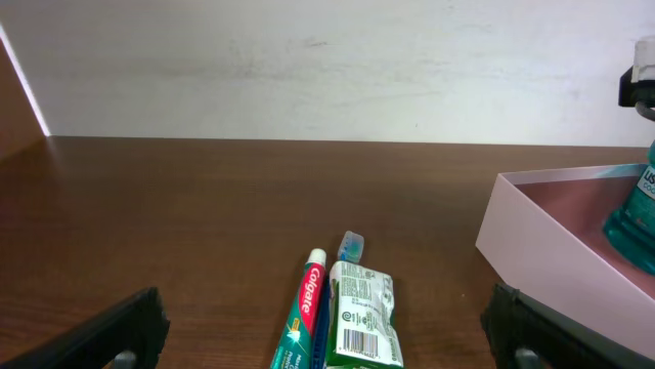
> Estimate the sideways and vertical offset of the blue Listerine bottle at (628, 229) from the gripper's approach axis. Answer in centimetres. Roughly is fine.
Move 32 cm to the right and 12 cm down.
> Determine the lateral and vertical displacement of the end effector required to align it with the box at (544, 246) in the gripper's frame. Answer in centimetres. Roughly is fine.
Aligning the claw with the box at (544, 246) in the gripper's frame takes 17 cm to the right and 9 cm down.
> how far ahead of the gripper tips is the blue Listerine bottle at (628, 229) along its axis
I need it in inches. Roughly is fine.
Approx. 9 in.
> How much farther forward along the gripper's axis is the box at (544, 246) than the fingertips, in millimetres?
Approximately 144 mm.
